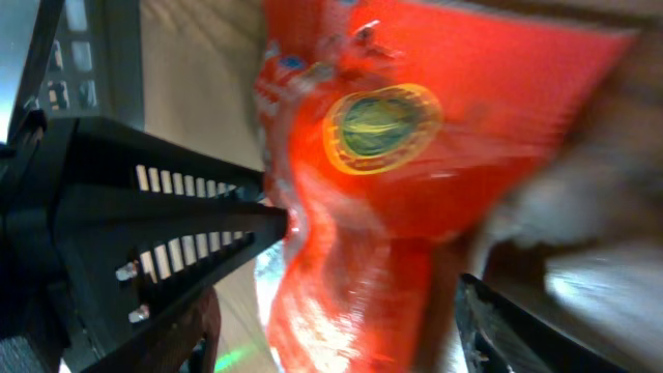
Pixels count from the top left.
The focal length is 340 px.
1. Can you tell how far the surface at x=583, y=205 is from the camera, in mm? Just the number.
77
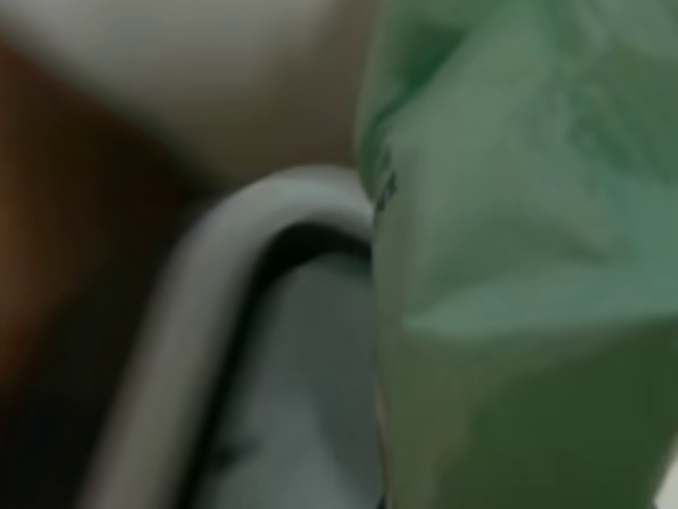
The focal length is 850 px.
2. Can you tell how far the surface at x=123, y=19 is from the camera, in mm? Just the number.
207
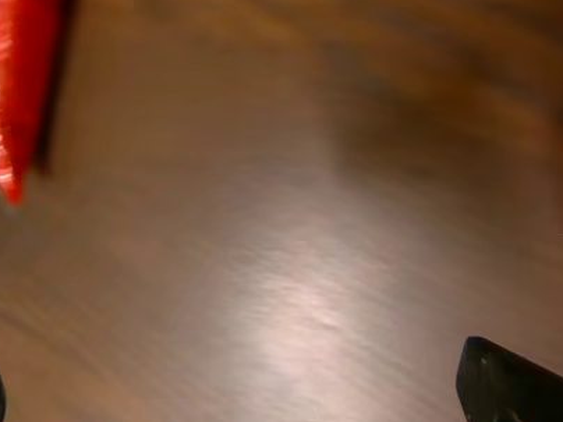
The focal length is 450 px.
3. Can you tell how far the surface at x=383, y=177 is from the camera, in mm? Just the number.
158
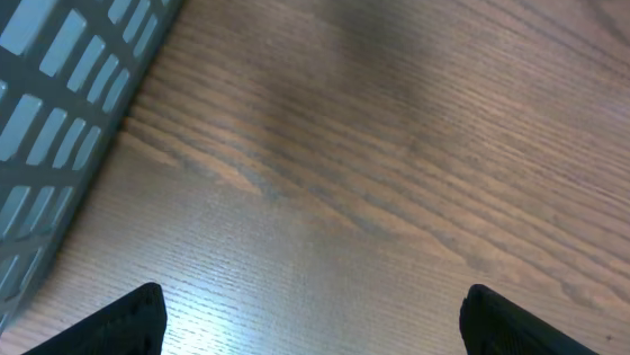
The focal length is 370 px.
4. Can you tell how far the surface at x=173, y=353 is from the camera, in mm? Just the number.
245
